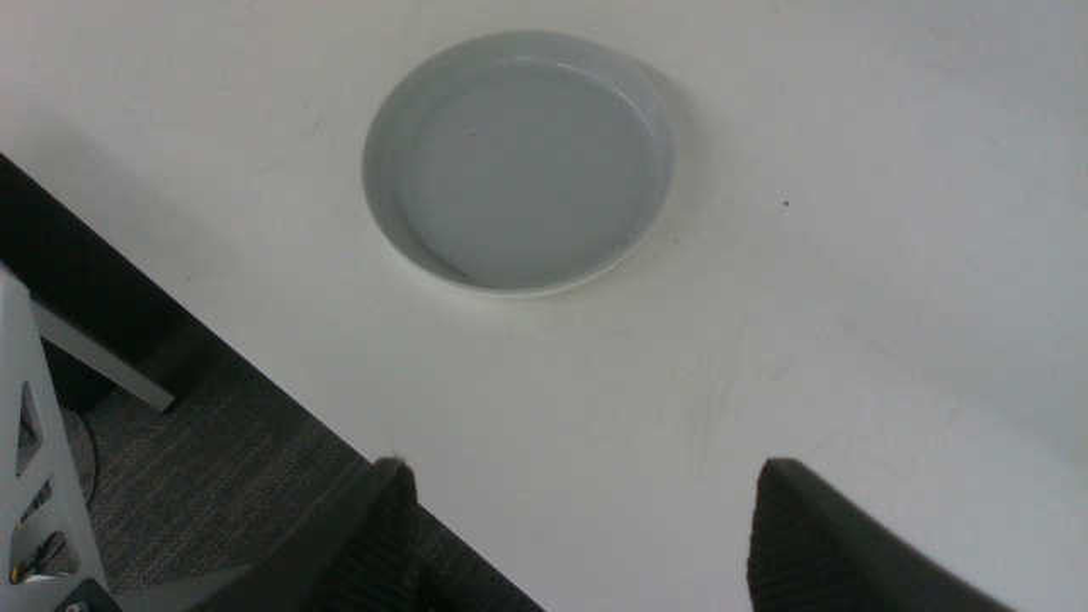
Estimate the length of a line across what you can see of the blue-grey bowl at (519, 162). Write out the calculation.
Actual size ≈ 18.2 cm
Edges: (362, 162), (674, 162)
Apparent size = 674 - 362 = 312 px
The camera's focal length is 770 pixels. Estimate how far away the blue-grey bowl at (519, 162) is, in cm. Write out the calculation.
Depth = focal length * actual size / apparent size = 770 * 18.2 / 312 = 44.9 cm
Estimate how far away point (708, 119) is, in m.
0.472
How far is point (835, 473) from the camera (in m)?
0.370
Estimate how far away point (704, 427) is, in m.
0.387
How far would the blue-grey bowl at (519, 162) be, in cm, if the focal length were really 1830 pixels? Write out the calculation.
Depth = focal length * actual size / apparent size = 1830 * 18.2 / 312 = 106.8 cm
